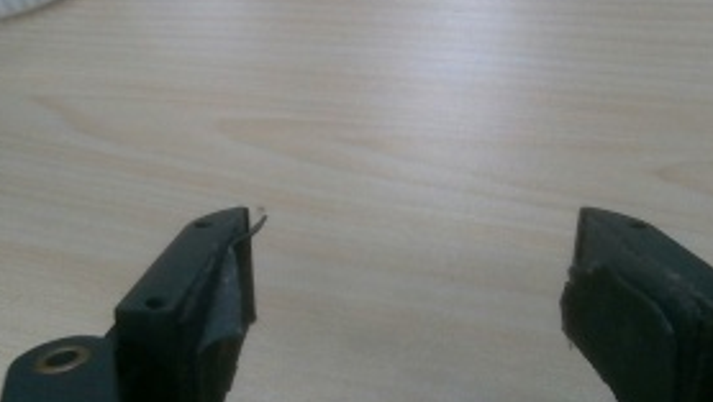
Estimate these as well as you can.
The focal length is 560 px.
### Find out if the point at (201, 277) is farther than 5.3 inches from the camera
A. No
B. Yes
A

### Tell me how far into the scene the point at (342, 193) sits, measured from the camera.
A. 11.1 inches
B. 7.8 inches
B

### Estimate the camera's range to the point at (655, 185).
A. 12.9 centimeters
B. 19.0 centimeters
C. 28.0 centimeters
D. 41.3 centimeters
B

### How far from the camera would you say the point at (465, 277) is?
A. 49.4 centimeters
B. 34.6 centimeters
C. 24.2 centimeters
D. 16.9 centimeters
D

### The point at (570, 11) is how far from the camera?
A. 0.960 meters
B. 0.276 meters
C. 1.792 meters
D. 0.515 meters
B

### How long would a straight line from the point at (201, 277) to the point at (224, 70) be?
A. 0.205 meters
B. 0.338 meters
A

